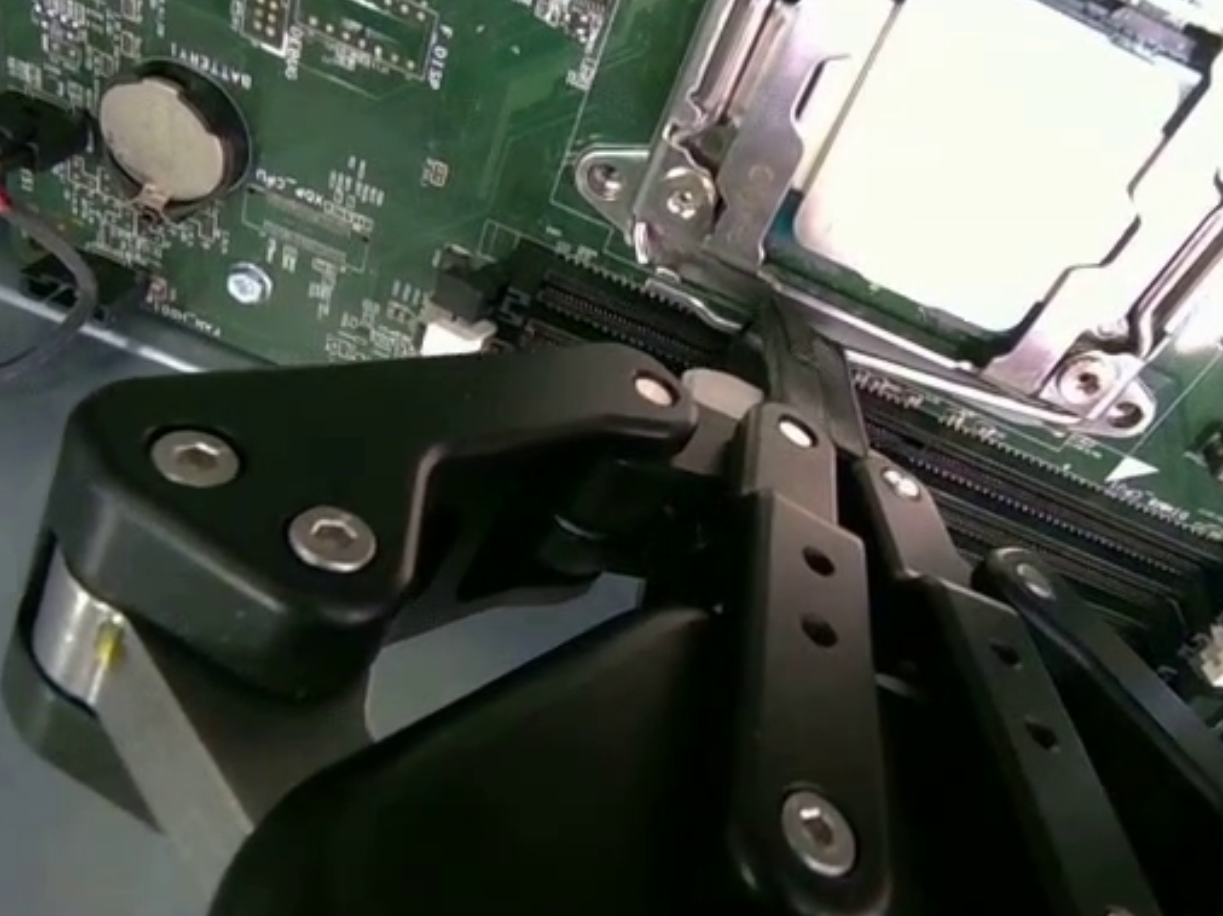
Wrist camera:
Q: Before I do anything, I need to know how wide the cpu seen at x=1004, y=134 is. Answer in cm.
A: 4.4
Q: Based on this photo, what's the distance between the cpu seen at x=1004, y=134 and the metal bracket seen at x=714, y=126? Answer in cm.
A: 4.0
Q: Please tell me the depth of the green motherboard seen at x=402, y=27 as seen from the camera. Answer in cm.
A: 14.0
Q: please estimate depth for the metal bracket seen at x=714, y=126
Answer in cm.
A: 13.8
